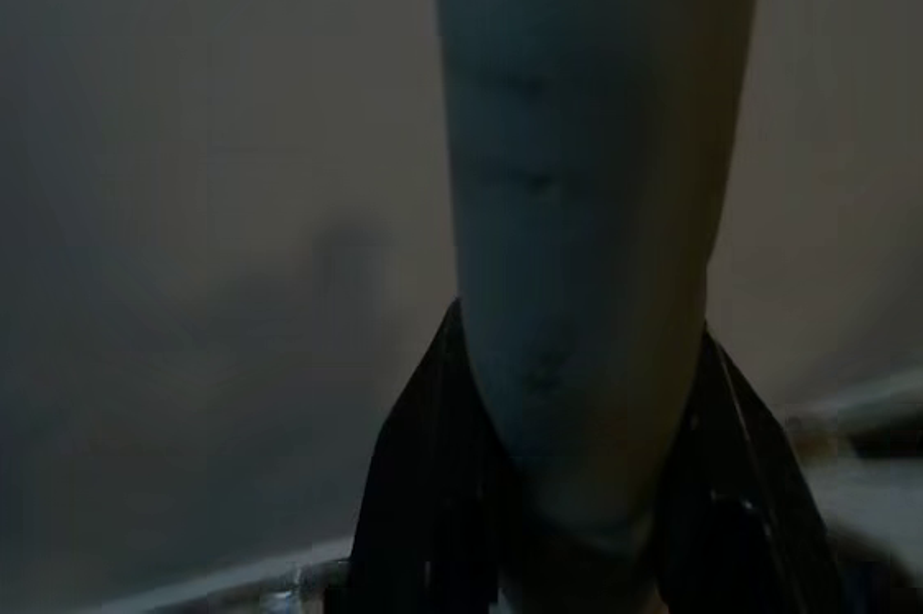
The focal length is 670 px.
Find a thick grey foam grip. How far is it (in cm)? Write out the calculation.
Position in the image: (585, 212)
Opposite edges: (454, 219), (716, 228)
Apparent size = √((716 − 454)² + (228 − 219)²) = 262 px
True size ≈ 2.4 cm
Distance from the camera = focal length × true size / apparent size = 670 × 2.4 / 262 = 6.1 cm
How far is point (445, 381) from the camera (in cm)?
7.3
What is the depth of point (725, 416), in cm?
7.0
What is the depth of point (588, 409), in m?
0.064
